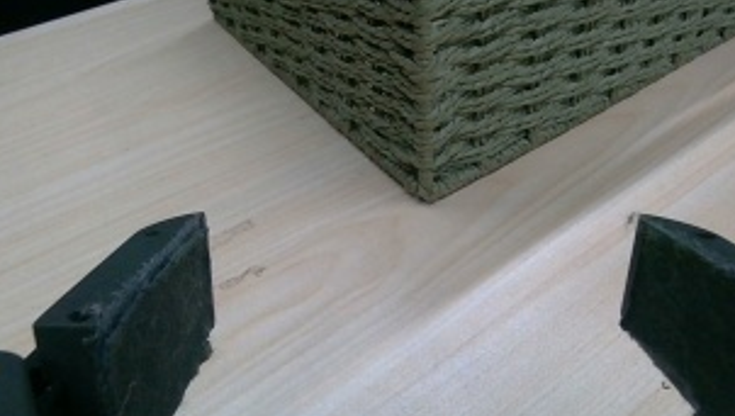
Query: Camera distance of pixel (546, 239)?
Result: 20.8 centimetres
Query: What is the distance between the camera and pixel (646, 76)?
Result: 26.9 centimetres
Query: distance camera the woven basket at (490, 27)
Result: 19.4 centimetres
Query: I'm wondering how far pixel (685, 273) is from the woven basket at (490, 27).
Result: 13.8 centimetres
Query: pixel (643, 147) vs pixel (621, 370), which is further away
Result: pixel (643, 147)
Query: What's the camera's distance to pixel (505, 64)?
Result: 20.7 centimetres
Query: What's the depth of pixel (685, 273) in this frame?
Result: 7.9 centimetres
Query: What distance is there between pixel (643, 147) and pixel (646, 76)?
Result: 5.0 centimetres
